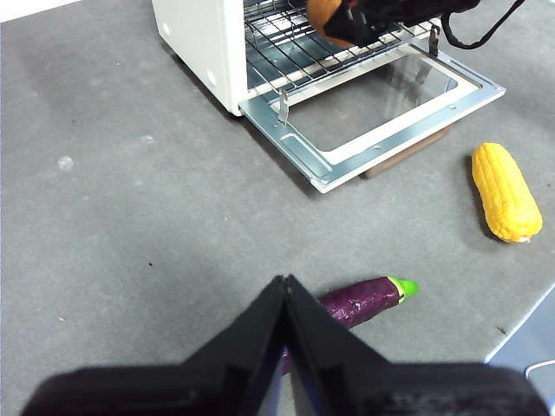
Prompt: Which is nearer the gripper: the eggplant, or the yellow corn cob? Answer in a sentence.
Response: Given the eggplant and the yellow corn cob, the closer one to the gripper is the eggplant.

